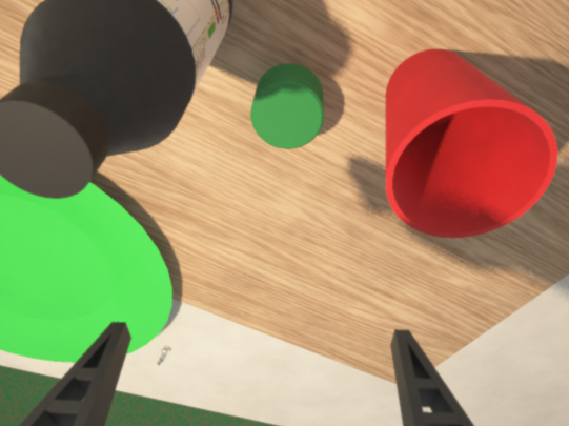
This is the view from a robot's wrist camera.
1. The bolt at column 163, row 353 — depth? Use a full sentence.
From the look of it, the bolt at column 163, row 353 is 0.457 m from the camera.
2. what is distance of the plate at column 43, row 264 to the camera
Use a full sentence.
From the look of it, the plate at column 43, row 264 is 0.385 m from the camera.
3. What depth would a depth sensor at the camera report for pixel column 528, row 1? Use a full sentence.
Seen from the camera, pixel column 528, row 1 lies at a depth of 0.244 m.
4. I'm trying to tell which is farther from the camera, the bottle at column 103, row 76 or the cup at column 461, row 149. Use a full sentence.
From the camera's viewpoint, the farther of the bottle at column 103, row 76 and the cup at column 461, row 149 is the cup.
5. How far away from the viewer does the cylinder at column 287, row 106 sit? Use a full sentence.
From where the picture was taken, the cylinder at column 287, row 106 is about 0.256 m away.
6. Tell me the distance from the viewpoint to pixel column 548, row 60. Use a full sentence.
The distance between the lens and pixel column 548, row 60 is 0.262 m.
